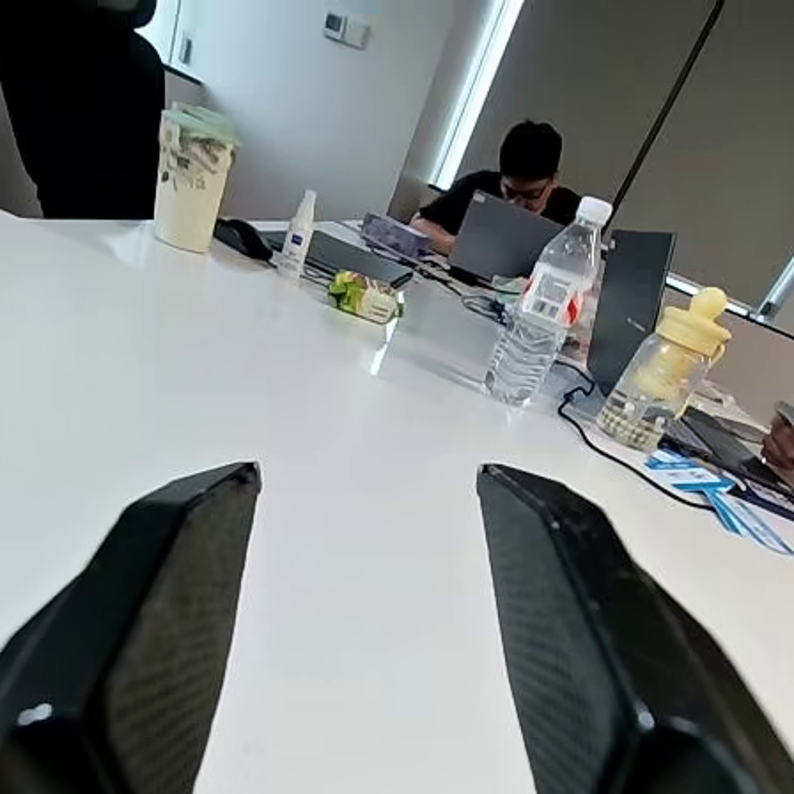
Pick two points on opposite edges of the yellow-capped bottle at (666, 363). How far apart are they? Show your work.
True size: about 7.7 cm
Endpoints: (640, 346), (698, 384)
Size in the image = sqrt((698 - 640)^2 + (384 - 346)^2) = 69 px
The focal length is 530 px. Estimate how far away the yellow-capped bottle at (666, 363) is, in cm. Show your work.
Distance from the camera = focal length * true size / size in the image = 530 * 7.7 / 69 = 59.1 cm
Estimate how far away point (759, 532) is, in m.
0.525
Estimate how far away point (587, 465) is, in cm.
51.9
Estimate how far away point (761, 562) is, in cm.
46.1
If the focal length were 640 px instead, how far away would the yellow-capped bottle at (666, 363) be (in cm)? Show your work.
Distance from the camera = focal length * true size / size in the image = 640 * 7.7 / 69 = 71.4 cm
